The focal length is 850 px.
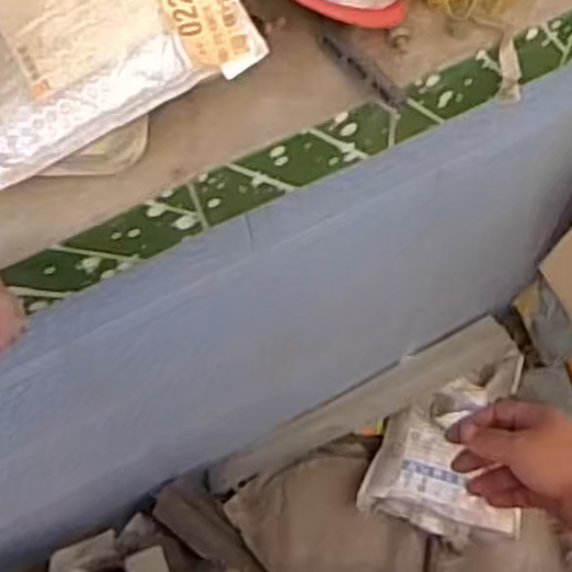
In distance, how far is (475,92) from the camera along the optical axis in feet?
1.94

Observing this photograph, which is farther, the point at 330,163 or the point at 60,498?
the point at 60,498

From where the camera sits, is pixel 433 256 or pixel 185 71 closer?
pixel 185 71

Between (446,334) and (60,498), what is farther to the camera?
(446,334)

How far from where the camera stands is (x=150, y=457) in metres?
1.20

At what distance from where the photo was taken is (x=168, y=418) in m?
1.12

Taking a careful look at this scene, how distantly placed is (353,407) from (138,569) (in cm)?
44.9

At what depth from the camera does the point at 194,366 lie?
1026mm

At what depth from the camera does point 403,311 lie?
3.990 ft

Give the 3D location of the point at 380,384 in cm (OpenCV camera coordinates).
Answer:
(15.3, 15.8, 135.9)

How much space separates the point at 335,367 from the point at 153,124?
0.74 meters

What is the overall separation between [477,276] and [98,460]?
0.58 m

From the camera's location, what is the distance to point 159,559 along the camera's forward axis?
1.06 meters

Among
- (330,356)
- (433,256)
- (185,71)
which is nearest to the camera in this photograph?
(185,71)

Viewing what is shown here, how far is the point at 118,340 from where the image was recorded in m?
0.85

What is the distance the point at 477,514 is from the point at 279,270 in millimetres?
635

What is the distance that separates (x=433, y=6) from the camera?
55.6 cm

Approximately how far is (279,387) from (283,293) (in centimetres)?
29.9

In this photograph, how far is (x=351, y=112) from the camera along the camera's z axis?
21.59 inches

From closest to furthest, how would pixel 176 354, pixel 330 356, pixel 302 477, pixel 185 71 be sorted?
pixel 185 71 < pixel 176 354 < pixel 330 356 < pixel 302 477

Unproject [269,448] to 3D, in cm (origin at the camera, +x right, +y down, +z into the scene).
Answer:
(-2.6, 25.6, 134.2)

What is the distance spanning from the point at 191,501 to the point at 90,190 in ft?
2.86

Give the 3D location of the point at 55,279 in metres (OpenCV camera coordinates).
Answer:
(-0.149, -0.004, 0.556)
